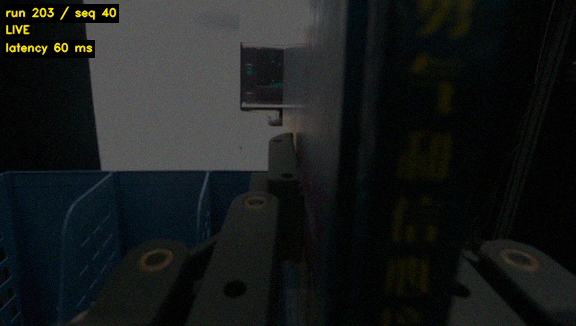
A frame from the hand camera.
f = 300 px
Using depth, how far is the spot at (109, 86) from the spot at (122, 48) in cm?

15.7 centimetres

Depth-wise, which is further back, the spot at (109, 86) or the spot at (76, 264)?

the spot at (109, 86)

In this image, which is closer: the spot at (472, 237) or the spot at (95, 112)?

the spot at (95, 112)

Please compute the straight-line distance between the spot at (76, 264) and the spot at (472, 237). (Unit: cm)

186.7 centimetres

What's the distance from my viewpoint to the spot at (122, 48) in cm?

113.6 centimetres

